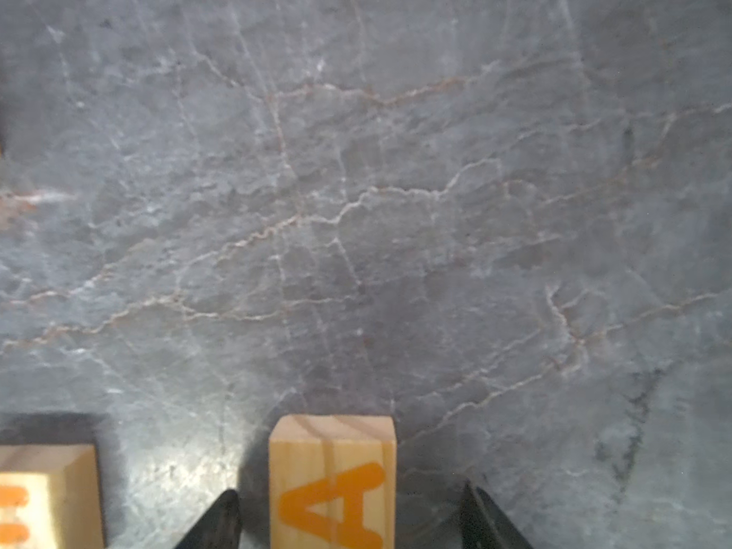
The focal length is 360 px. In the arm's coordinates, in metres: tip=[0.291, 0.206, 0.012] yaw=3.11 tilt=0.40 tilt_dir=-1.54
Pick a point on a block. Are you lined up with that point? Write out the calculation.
Block: at (332, 492)
Going straight down, the gripper lands at: (349, 513)
Gap right in the picture ≈ -0.003 m
Gap up in the picture ≈ 0.013 m
Picture right, in the arm's axes = (cos(yaw), sin(yaw)) = (cos(3.11), sin(3.11)) = (-1.000, 0.032)
Picture up, in the arm's axes = (-sin(yaw), cos(yaw)) = (-0.032, -1.000)
Move = gap right × picture right + gap up × picture up = -0.003 × (-1.000, 0.032) + 0.013 × (-0.032, -1.000) = (0.003, -0.013) m
Goal = tip + move = (0.291, 0.206) + (0.003, -0.013) = (0.294, 0.193) m
Distance to move = √(0.003² + (-0.013)²) = 0.013 m
Lined up (within 0.02 m)? 0.013 < 0.02, so yes
